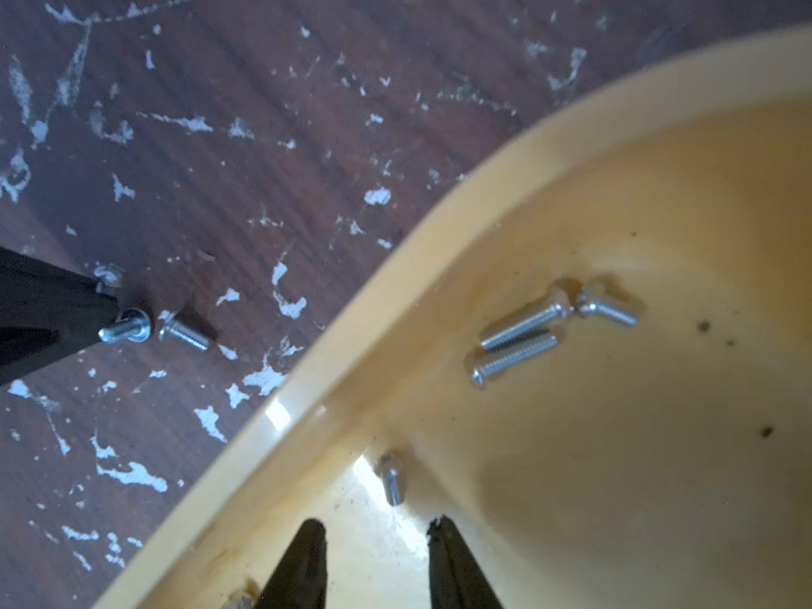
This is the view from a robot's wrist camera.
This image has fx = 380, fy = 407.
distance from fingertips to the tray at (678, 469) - 8 cm
